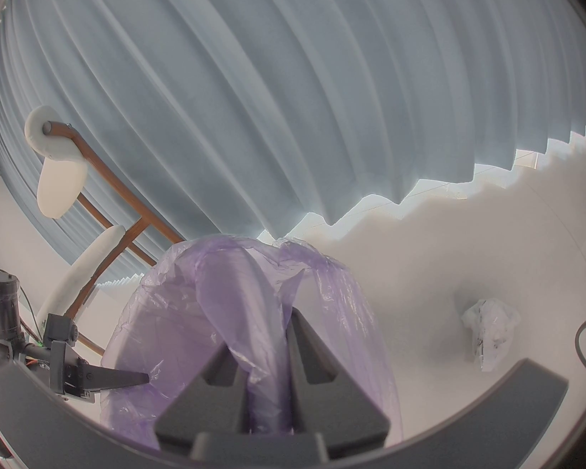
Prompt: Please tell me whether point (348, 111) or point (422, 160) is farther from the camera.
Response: My answer is point (422, 160).

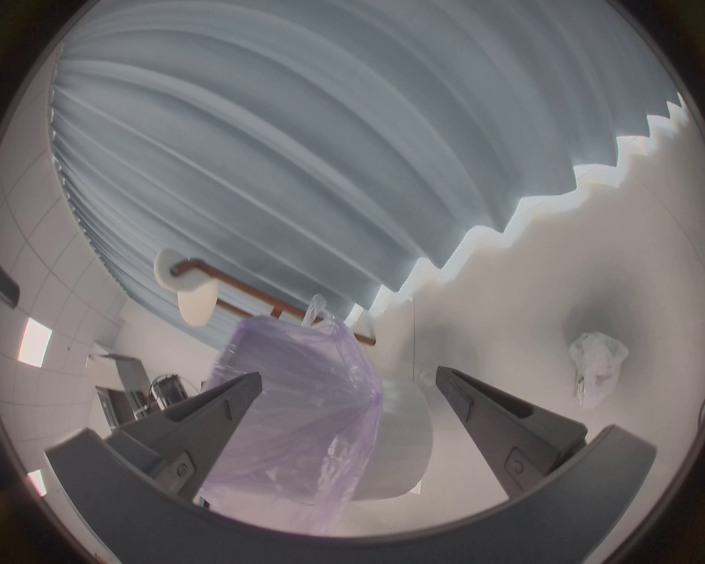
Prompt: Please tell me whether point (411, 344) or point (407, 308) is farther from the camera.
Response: My answer is point (407, 308).

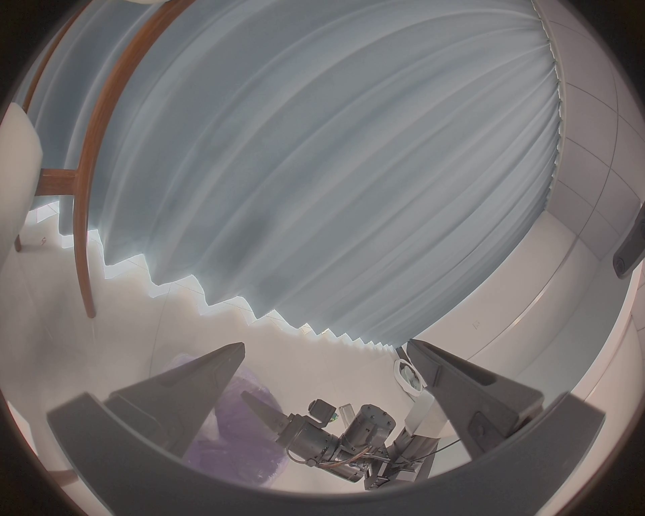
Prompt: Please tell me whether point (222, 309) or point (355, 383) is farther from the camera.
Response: My answer is point (355, 383).

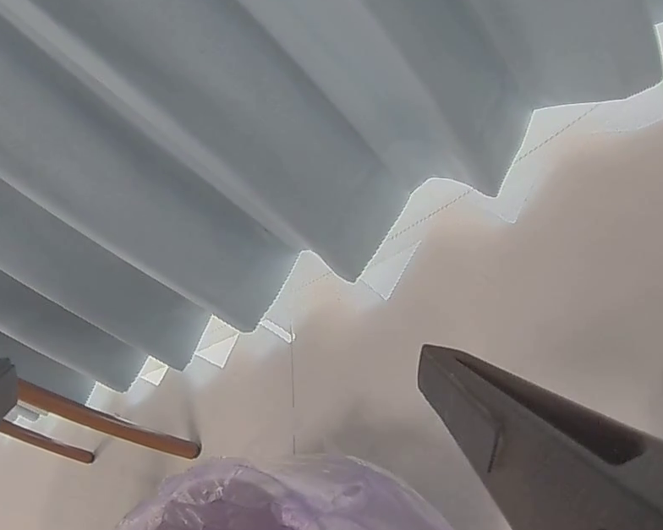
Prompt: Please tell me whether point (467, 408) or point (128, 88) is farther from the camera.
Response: My answer is point (128, 88).

